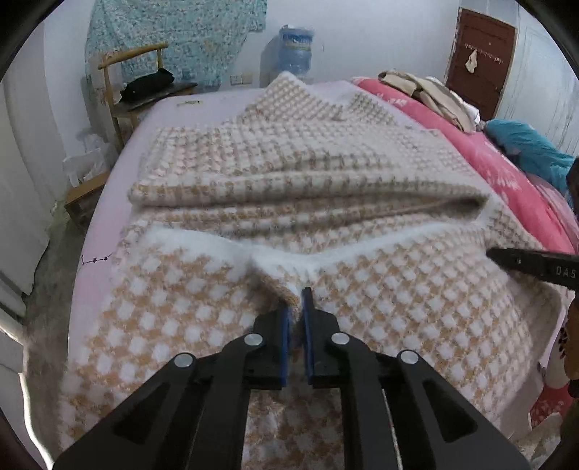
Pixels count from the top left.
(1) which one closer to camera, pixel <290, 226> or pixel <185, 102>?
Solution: Pixel <290, 226>.
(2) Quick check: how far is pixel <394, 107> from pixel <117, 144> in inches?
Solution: Approx. 62.6 in.
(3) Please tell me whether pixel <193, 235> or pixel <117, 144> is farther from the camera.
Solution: Pixel <117, 144>.
